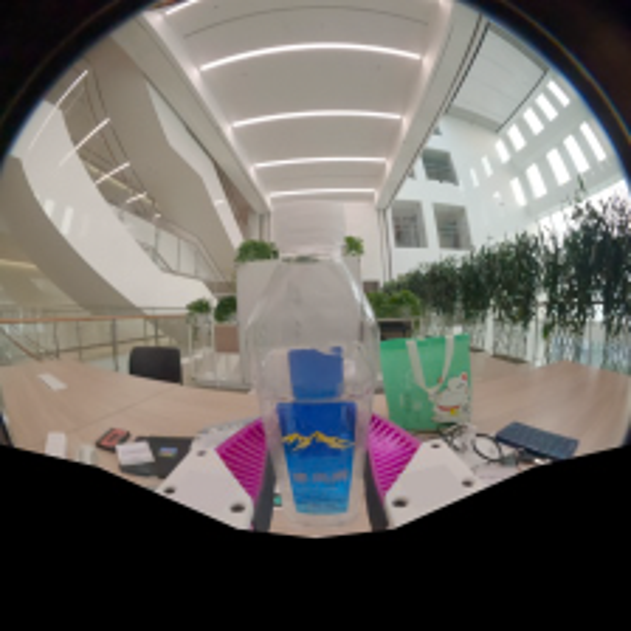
The spot at pixel [494, 288] to the point at [415, 381], how far? (Unit: m) Leave out the unit. Answer: 3.00
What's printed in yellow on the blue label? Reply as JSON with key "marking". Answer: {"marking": "mountain peaks"}
the spot at pixel [153, 407] or the spot at pixel [432, 342] nearer to camera Answer: spot at pixel [432, 342]
Could you tell me how far apart the spot at pixel [432, 342] and the spot at pixel [153, 407] really are? (Unit: m) Leave out the unit. Answer: 0.89
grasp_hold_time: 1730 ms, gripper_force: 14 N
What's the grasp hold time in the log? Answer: The grasp hold time is 1730 ms.
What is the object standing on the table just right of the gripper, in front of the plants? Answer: It's a green bag with light-coloured handles.
I want to know how far the point at [415, 381] is from the camera. (Unit: m) Leave out the unit. Answer: 0.53
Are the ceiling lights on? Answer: Yes, they're lit.
